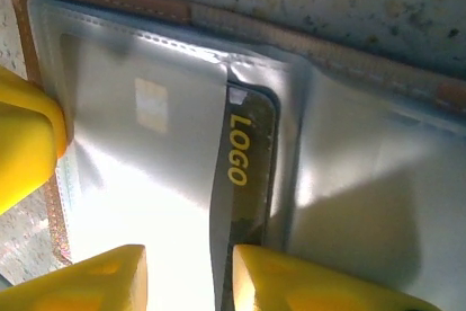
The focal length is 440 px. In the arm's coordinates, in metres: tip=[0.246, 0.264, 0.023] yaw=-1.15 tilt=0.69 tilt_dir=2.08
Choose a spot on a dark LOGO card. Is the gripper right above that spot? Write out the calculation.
Dark LOGO card: pixel (241, 154)
Spot straight below the gripper: (213, 242)
Offset right in the image ≈ 0.006 m
Offset up in the image ≈ 0.027 m
Image right, in the arm's axes = (cos(yaw), sin(yaw)) = (cos(-1.15), sin(-1.15)) = (0.408, -0.913)
Image up, in the arm's axes = (-sin(yaw), cos(yaw)) = (0.913, 0.408)
Move = offset right · image right + offset up · image up = 0.006 · (0.408, -0.913) + 0.027 · (0.913, 0.408) = (0.027, 0.006) m
Target = tip + move = (0.246, 0.264) + (0.027, 0.006) = (0.273, 0.270) m
Length of the move = √(0.027² + 0.006²) = 0.028 m
Lined up (within 0.02 m)? 0.028 ≥ 0.02, so no
